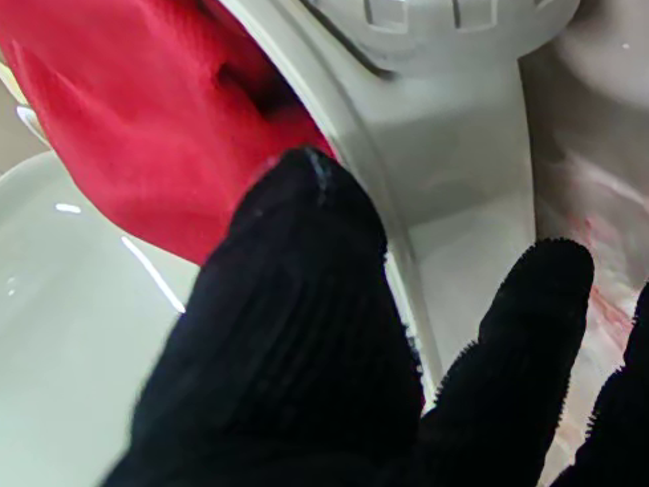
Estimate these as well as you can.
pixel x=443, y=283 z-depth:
14.4cm
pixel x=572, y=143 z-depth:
18.5cm
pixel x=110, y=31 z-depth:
18.3cm
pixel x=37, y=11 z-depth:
20.8cm
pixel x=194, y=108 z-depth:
17.3cm
